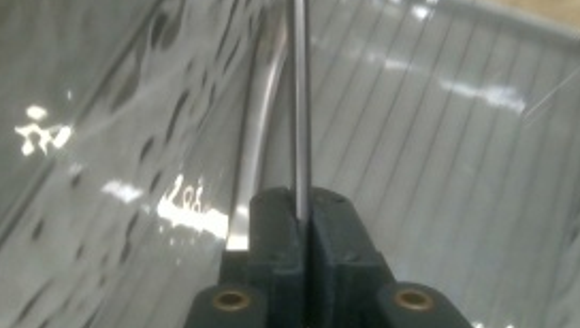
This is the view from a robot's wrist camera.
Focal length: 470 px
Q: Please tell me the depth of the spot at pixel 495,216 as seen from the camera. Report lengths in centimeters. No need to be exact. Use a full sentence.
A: Seen from the camera, the spot at pixel 495,216 lies at a depth of 19 centimeters.
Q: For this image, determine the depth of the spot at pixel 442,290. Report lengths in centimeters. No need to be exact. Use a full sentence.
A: Relative to the camera, the spot at pixel 442,290 sits at a depth of 17 centimeters.
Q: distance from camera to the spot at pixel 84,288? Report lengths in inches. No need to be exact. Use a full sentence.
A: The spot at pixel 84,288 is at a depth of 6 inches.
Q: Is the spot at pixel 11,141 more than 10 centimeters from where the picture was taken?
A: Yes.
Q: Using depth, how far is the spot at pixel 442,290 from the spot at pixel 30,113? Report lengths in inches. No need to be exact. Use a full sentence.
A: The real-world distance between the spot at pixel 442,290 and the spot at pixel 30,113 is approximately 6 inches.
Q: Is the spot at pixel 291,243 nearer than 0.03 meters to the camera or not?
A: No.
